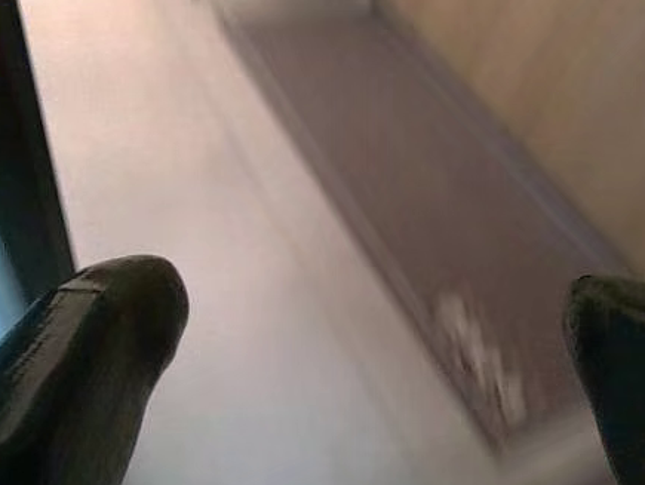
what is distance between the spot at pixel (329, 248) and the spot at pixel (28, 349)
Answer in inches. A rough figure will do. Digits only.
35
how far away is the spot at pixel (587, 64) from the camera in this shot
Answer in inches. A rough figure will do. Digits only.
37
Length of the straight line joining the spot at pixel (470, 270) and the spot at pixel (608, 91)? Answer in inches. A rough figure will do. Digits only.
14
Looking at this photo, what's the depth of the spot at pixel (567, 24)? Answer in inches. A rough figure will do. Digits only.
37
